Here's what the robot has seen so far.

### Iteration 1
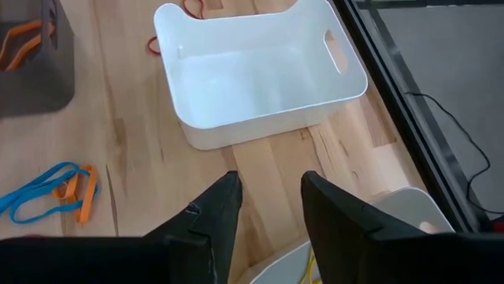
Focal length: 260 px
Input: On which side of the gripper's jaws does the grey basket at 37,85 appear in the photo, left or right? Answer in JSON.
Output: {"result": "left"}
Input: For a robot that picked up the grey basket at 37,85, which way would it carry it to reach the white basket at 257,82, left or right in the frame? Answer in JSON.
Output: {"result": "right"}
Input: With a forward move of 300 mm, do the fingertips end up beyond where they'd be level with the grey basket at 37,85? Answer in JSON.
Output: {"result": true}
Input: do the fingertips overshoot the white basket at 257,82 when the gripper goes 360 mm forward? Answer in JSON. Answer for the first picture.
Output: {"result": true}

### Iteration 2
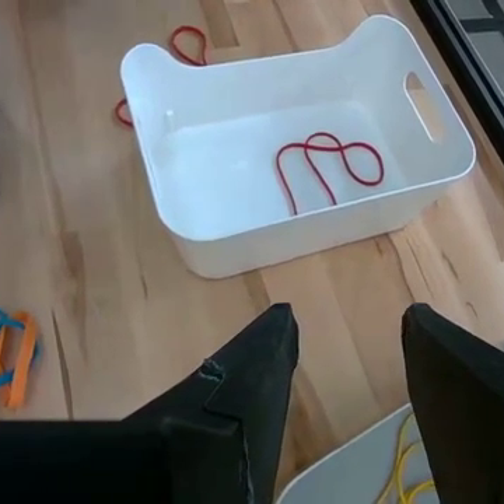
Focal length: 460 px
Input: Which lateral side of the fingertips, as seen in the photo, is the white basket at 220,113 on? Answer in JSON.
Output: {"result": "left"}
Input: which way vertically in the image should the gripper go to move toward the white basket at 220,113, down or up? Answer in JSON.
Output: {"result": "up"}
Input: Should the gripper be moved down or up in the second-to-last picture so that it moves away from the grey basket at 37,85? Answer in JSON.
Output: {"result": "down"}
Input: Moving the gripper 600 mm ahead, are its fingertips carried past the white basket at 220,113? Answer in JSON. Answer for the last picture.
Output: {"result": true}
